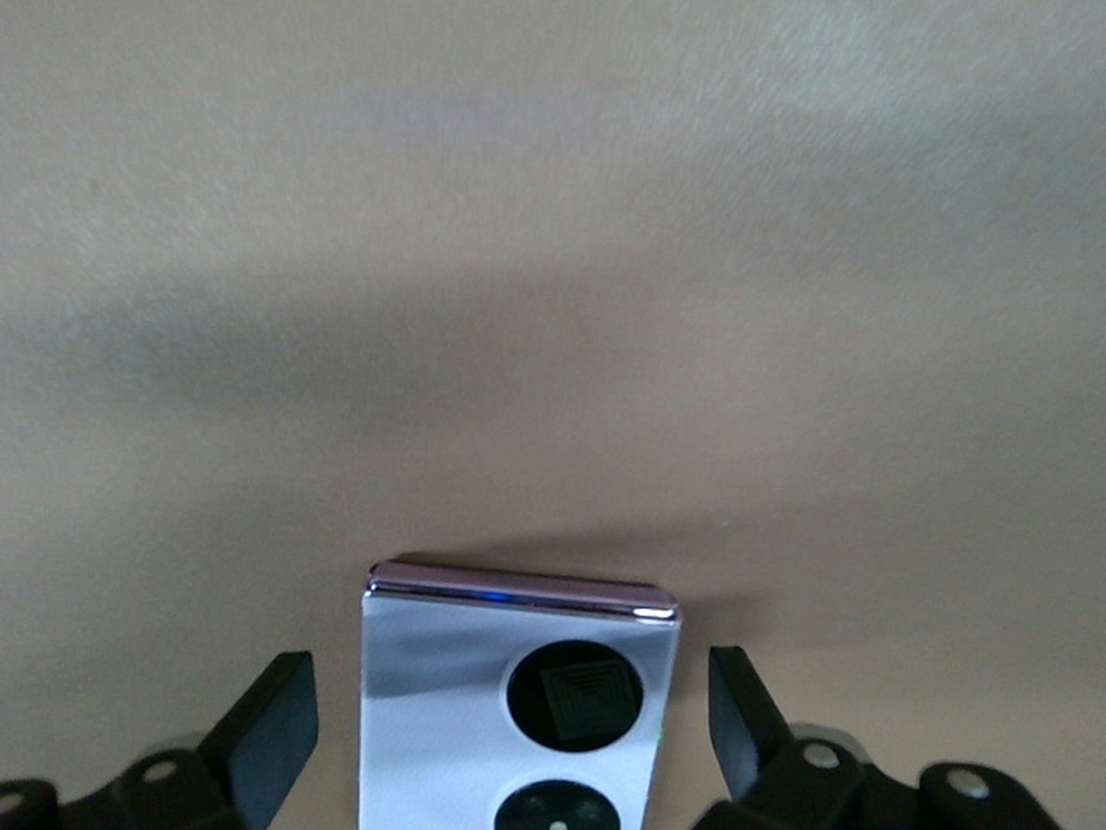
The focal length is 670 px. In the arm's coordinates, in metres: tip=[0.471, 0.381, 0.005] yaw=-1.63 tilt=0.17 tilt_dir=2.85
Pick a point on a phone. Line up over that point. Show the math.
Phone: at (515, 687)
Going straight down, the gripper lands at: (513, 661)
Error right in the image ≈ 0.002 m
Error up in the image ≈ 0.002 m
Image right, in the arm's axes = (cos(yaw), sin(yaw)) = (cos(-1.63), sin(-1.63)) = (-0.059, -0.998)
Image up, in the arm's axes = (-sin(yaw), cos(yaw)) = (0.998, -0.059)
Move = error right × image right + error up × image up = 0.002 × (-0.059, -0.998) + 0.002 × (0.998, -0.059) = (0.002, -0.002) m
Target = tip + move = (0.471, 0.381) + (0.002, -0.002) = (0.473, 0.379) m
Distance to move = √(0.002² + (-0.002)²) = 0.003 m
Already lined up (within 0.02 m)? 0.003 < 0.02, so yes
